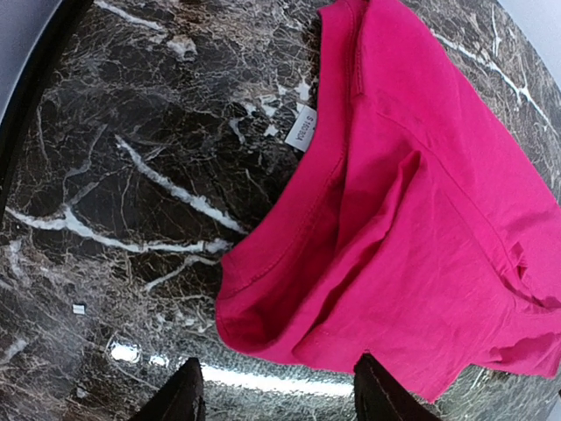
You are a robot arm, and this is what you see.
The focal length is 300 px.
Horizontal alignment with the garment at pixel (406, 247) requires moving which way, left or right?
right
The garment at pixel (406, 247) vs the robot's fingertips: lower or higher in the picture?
higher
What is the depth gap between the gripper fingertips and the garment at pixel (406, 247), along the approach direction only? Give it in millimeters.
70
